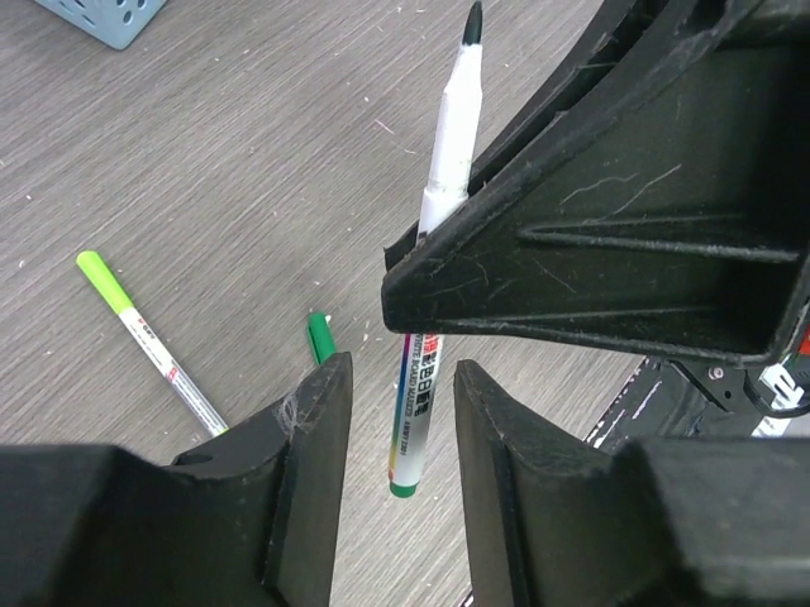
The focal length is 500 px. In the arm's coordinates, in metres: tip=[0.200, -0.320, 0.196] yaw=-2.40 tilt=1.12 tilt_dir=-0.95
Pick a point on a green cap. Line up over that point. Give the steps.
Green cap: at (319, 334)
Where the gripper would land: (398, 362)
Gap right in the image ≈ -0.012 m
Gap up in the image ≈ 0.036 m
Image right, in the arm's axes = (cos(yaw), sin(yaw)) = (cos(-2.40), sin(-2.40)) = (-0.737, -0.675)
Image up, in the arm's axes = (-sin(yaw), cos(yaw)) = (0.675, -0.737)
Move = gap right * image right + gap up * image up = -0.012 * (-0.737, -0.675) + 0.036 * (0.675, -0.737) = (0.033, -0.018) m
Goal = tip + move = (0.200, -0.320) + (0.033, -0.018) = (0.233, -0.338) m
Length of the move = sqrt(0.033^2 + (-0.018)^2) = 0.038 m
Lined up to begin with (within 0.02 m)? 0.038 >= 0.02, so no
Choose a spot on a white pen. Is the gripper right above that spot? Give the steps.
White pen: at (443, 196)
Where the gripper would land: (398, 362)
Gap right in the image ≈ -0.003 m
Gap up in the image ≈ 0.029 m
Image right, in the arm's axes = (cos(yaw), sin(yaw)) = (cos(-2.40), sin(-2.40)) = (-0.737, -0.675)
Image up, in the arm's axes = (-sin(yaw), cos(yaw)) = (0.675, -0.737)
Move = gap right * image right + gap up * image up = -0.003 * (-0.737, -0.675) + 0.029 * (0.675, -0.737) = (0.022, -0.019) m
Goal = tip + move = (0.200, -0.320) + (0.022, -0.019) = (0.222, -0.339) m
Length of the move = sqrt(0.022^2 + (-0.019)^2) = 0.029 m
Lined up (within 0.02 m)? 0.029 >= 0.02, so no
